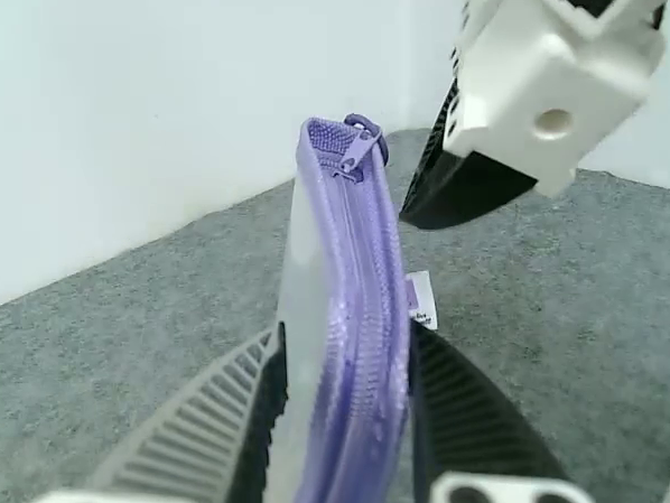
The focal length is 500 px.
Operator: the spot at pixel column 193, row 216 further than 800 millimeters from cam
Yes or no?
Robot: no
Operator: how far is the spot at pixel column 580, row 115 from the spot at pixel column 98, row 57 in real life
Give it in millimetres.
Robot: around 453 millimeters
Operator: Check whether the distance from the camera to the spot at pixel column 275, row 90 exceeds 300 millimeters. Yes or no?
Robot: yes
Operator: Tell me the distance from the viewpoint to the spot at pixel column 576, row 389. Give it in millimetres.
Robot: around 349 millimeters
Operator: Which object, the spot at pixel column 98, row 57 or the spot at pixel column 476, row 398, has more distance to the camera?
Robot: the spot at pixel column 98, row 57
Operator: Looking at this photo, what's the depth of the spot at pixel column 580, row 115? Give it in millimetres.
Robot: around 134 millimeters
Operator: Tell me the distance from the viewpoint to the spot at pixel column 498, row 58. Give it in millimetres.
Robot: around 143 millimeters
